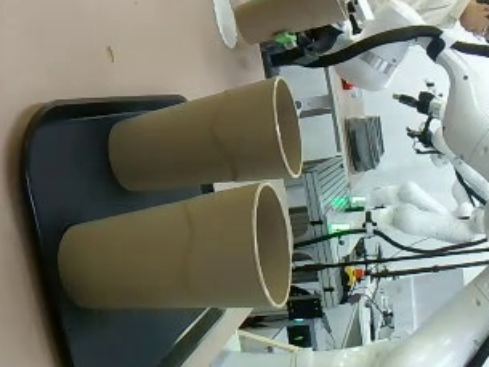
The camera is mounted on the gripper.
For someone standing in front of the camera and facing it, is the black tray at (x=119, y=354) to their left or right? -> Right
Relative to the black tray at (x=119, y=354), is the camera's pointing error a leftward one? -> No
